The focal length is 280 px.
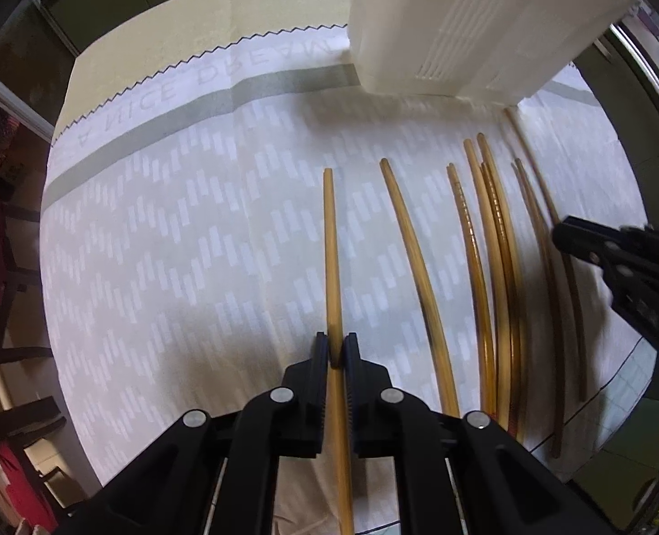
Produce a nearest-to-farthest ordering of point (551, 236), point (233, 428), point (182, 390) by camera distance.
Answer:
point (233, 428) < point (182, 390) < point (551, 236)

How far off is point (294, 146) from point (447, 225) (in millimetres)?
92

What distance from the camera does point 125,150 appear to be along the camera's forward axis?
5.30 inches

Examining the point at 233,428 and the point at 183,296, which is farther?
the point at 183,296

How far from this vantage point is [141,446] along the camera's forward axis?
0.114 meters

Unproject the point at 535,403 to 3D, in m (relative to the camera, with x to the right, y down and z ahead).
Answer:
(0.137, 0.090, 0.130)

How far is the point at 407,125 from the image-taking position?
0.145 meters

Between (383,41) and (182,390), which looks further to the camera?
(182,390)

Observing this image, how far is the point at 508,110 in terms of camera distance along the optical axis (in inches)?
6.04

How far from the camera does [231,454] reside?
2.15 inches

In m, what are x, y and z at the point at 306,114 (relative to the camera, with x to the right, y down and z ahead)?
(-0.013, -0.088, 0.142)

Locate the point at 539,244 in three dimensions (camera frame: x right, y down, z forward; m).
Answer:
(0.135, -0.016, 0.142)

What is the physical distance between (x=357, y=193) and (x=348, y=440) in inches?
4.97

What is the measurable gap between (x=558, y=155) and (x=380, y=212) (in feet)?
0.563

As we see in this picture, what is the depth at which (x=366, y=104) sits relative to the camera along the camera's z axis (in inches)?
5.70

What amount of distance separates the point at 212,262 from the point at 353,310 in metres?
0.074

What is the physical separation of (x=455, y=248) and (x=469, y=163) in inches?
2.21

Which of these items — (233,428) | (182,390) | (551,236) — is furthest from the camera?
(551,236)

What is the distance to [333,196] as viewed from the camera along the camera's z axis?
137 millimetres

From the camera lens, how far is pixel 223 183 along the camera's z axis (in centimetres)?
13.5

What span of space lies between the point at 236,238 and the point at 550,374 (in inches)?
8.40

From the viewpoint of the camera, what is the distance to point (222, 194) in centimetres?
13.4

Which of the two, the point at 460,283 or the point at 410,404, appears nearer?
the point at 410,404
